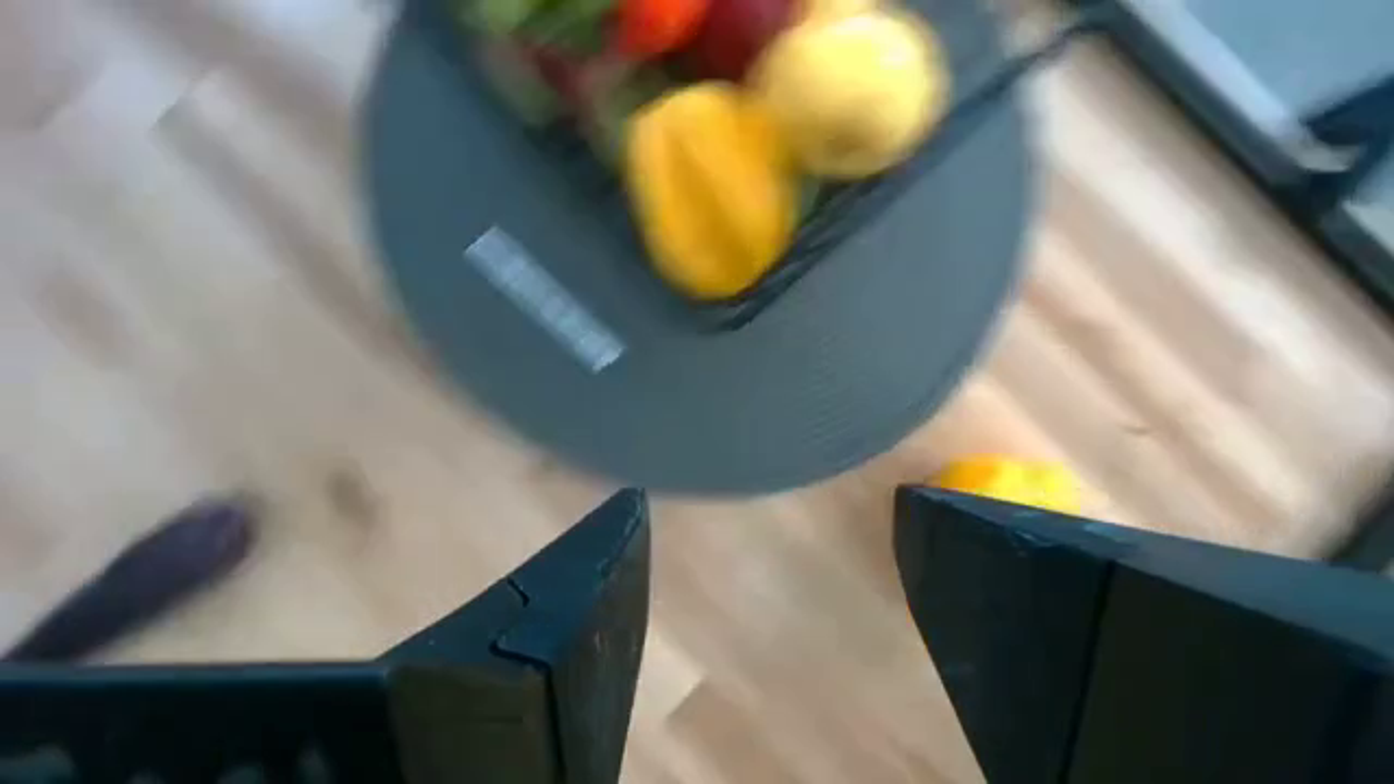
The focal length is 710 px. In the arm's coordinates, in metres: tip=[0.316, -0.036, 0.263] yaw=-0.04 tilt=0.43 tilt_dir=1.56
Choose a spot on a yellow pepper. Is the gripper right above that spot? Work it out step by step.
Yellow pepper: at (1007, 480)
Where the gripper would land: (735, 462)
Error right in the picture ≈ 0.124 m
Error up in the picture ≈ -0.005 m
Picture right, in the arm's axes = (cos(yaw), sin(yaw)) = (cos(-0.04), sin(-0.04)) = (0.999, -0.040)
Picture up, in the arm's axes = (-sin(yaw), cos(yaw)) = (0.040, 0.999)
Move = error right × picture right + error up × picture up = 0.124 × (0.999, -0.040) + (-0.005) × (0.040, 0.999) = (0.124, -0.010) m
New position = tip + move = (0.316, -0.036) + (0.124, -0.010) = (0.440, -0.046) m
Length of the move = √(0.124² + (-0.010)²) = 0.124 m
Lined up (within 0.02 m)? 0.124 ≥ 0.02, so no
